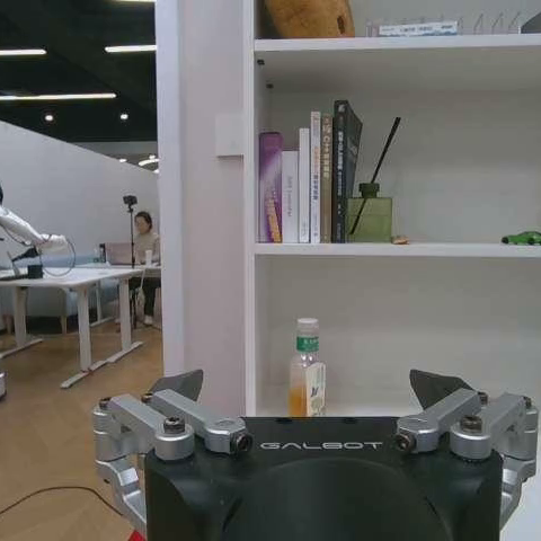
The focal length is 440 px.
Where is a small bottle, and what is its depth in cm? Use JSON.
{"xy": [307, 393], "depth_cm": 80.3}
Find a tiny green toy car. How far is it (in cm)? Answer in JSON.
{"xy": [529, 237], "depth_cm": 78.5}
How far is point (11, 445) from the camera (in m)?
2.187
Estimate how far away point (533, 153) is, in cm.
94.6
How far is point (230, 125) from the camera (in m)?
0.991
